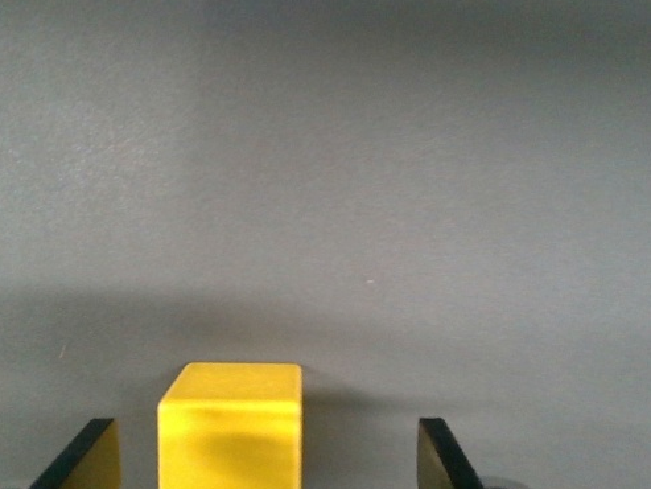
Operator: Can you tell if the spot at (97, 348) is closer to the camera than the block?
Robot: no
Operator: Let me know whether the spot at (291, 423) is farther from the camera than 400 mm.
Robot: no
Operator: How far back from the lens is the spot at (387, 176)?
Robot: 224 mm
